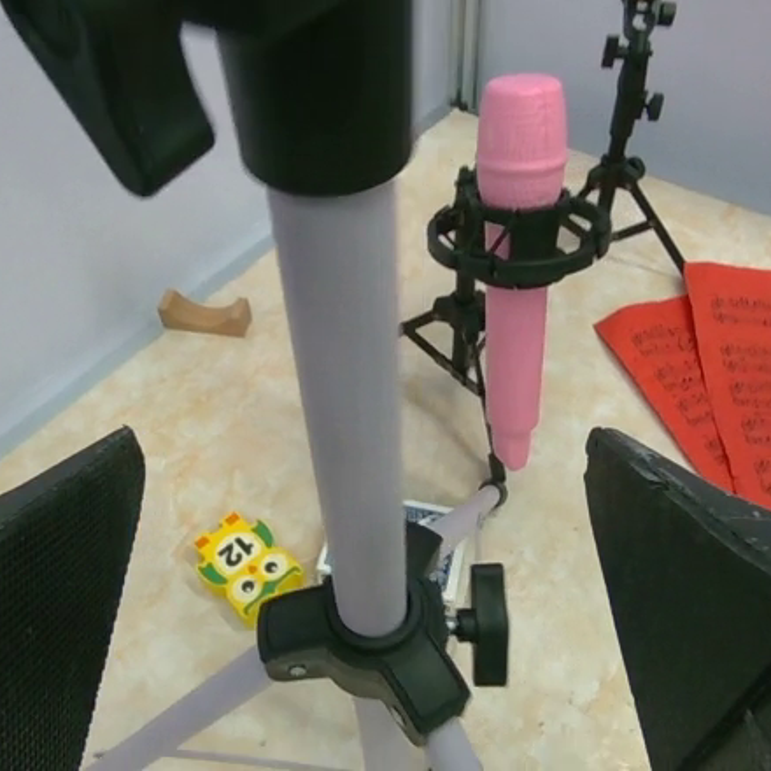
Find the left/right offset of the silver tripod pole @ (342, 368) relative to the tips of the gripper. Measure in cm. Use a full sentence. Taken left-right from the claw, the silver tripod pole @ (342, 368) is located 0.4 centimeters left.
